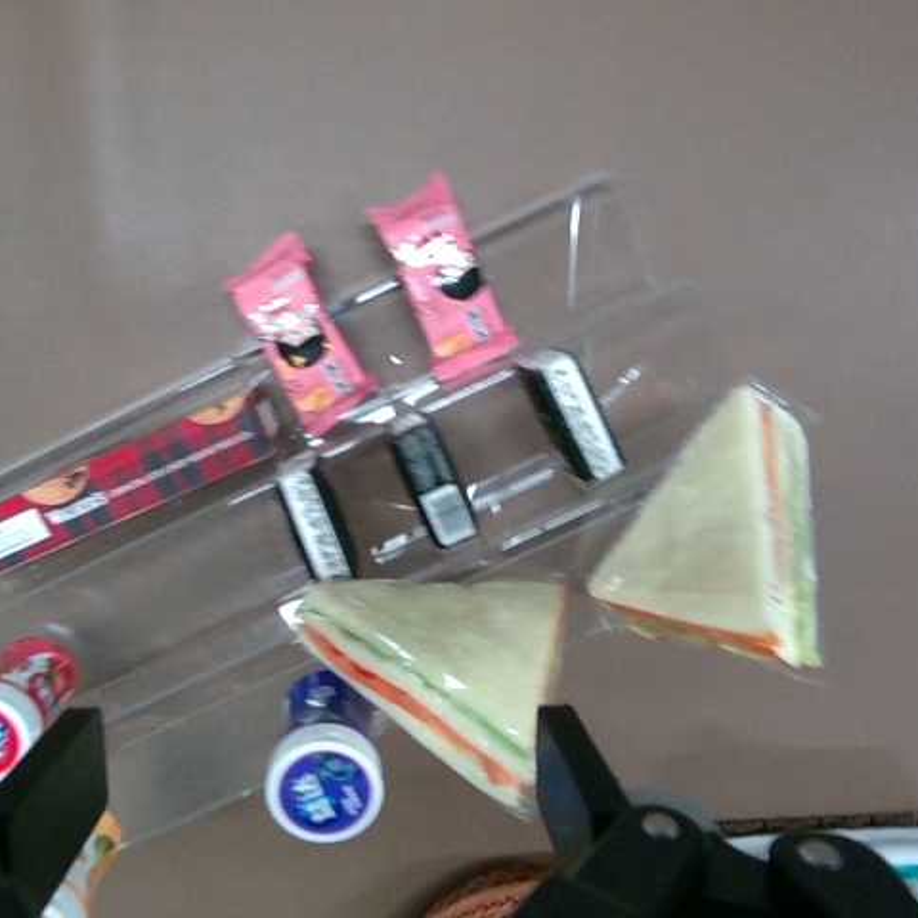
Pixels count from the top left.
(1) How far past the fingertips, in the pointing direction, is the red plaid biscuit box near (218,440)?
A: 29 cm
B: 20 cm
Solution: A
(2) Determine the axial distance between the fingertips and the sandwich near (712,565).
A: 19 cm
B: 36 cm
Solution: A
(3) alignment move for the red plaid biscuit box near (218,440)?
A: 8 cm left, 3 cm down
B: 8 cm right, 3 cm down
C: 8 cm left, 3 cm up
D: 8 cm right, 3 cm up
Solution: C
